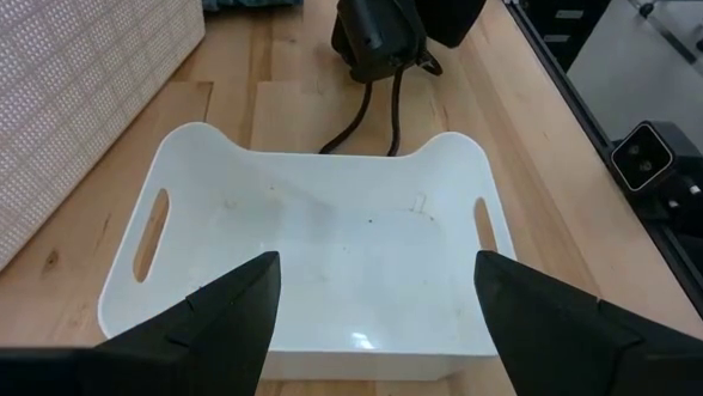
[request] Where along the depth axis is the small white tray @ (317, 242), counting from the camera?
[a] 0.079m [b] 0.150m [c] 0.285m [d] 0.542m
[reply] c
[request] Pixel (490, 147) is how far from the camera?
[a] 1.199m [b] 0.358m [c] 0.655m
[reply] b
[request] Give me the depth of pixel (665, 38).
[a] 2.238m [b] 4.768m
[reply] a
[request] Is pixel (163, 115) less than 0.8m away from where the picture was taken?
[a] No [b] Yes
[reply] b
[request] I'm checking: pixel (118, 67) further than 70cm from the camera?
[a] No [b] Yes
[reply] a
